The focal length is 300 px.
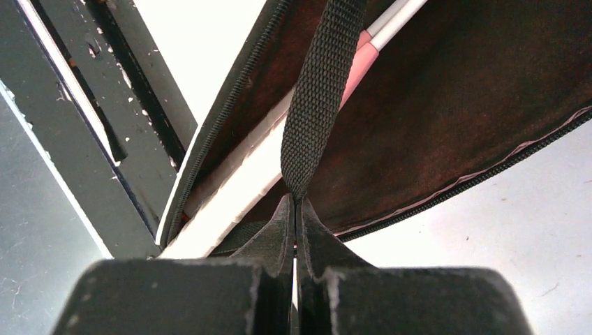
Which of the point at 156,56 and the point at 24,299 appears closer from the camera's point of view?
the point at 156,56

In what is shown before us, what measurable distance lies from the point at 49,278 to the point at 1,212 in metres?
0.090

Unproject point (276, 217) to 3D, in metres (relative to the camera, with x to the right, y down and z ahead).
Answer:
(-0.008, 0.018, 0.110)

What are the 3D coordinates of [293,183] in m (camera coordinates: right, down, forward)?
(-0.002, 0.007, 0.132)

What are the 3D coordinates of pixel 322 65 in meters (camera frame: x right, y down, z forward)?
(0.009, -0.039, 0.116)

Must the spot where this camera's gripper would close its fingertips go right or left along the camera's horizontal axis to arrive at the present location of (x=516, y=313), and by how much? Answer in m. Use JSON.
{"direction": "right", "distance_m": 0.024}

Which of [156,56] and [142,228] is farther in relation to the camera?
[142,228]

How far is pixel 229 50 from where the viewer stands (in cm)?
26.1

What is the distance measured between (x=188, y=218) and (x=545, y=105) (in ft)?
0.908

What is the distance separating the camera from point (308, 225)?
0.102m

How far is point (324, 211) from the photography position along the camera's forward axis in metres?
0.248

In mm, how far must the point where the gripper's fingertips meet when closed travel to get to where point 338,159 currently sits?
99

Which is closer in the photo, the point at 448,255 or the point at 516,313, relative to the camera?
the point at 516,313

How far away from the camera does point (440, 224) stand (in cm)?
27.5

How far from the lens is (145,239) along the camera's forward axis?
312 mm

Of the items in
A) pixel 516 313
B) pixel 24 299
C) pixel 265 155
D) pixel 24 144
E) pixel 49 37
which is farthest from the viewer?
pixel 24 299

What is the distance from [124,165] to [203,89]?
11.4 centimetres

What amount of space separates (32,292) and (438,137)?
0.470 meters

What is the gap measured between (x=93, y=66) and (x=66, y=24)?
1.64 inches

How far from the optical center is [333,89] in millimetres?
120

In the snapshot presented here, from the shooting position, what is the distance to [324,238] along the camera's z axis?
0.091 meters

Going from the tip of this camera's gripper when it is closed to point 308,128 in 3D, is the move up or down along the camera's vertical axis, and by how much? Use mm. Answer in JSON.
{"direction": "up", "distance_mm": 33}

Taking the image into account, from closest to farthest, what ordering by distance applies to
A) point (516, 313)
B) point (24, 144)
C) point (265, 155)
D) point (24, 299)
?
point (516, 313), point (265, 155), point (24, 144), point (24, 299)

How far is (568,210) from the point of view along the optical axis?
0.259 m

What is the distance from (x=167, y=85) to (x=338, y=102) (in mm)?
215

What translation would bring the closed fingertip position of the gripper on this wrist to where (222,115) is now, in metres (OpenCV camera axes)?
(-0.038, -0.044, 0.008)

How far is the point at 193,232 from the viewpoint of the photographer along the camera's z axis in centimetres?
19.0
